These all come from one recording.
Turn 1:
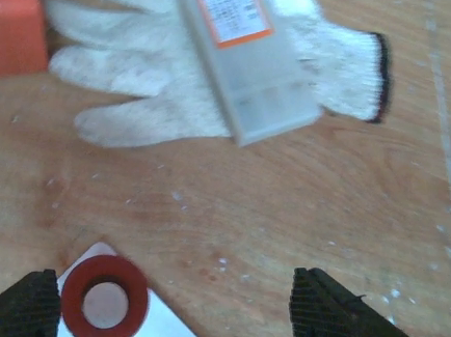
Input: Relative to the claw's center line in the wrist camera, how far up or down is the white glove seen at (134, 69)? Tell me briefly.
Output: Looks like 1.3 centimeters up.
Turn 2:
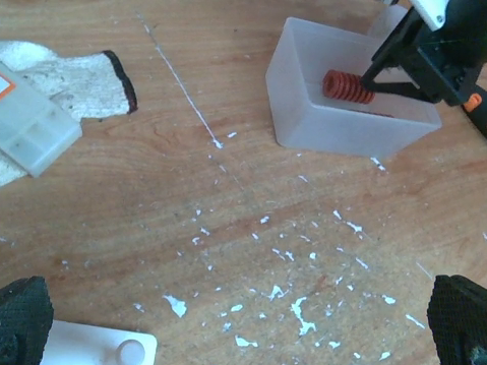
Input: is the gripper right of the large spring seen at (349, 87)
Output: No
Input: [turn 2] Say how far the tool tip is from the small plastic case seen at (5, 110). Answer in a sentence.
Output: That's about 25.0 centimeters.
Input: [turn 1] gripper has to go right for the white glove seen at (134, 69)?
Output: No
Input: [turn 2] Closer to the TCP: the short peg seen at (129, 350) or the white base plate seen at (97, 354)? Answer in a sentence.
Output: It would be the short peg.
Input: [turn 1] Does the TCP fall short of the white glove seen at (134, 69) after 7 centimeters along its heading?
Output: Yes
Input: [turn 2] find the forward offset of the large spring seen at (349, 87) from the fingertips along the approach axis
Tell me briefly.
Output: About 33.9 centimeters, forward only.
